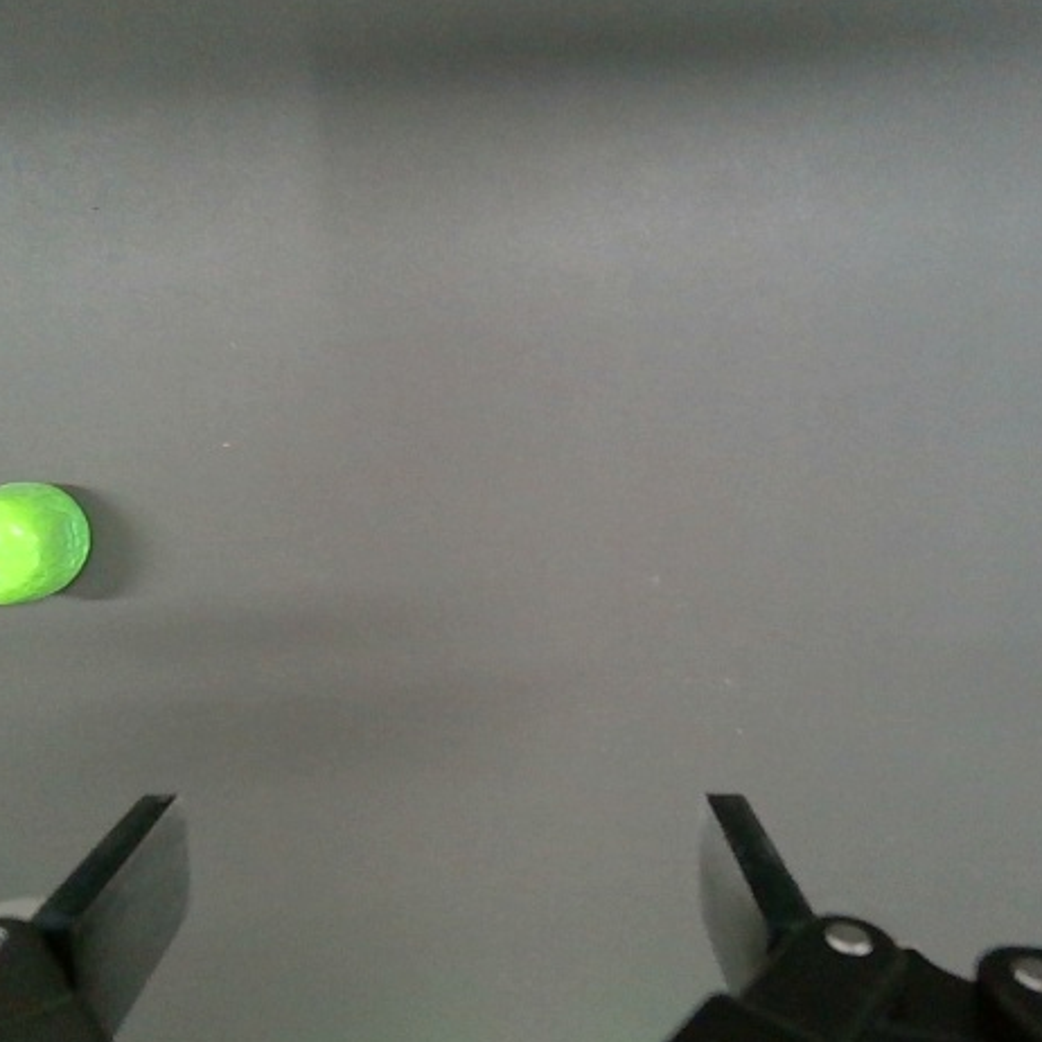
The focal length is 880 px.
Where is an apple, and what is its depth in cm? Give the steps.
Position in the image: (19, 542)
Edges: (16, 483), (16, 603)
Apparent span = 603 - 483 = 120 px
Real span ~ 7.4 cm
Distance from the camera = focal length * real span / apparent span = 880 * 7.4 / 120 = 54.3 cm
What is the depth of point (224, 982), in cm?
64.3
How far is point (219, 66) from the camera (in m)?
0.522
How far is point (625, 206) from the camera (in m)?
0.532
